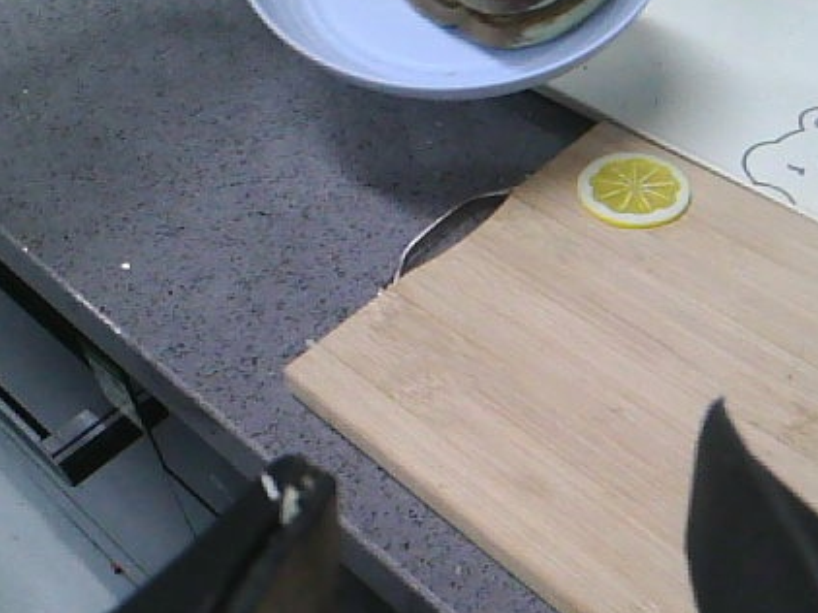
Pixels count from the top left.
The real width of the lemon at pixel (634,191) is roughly 57 mm.
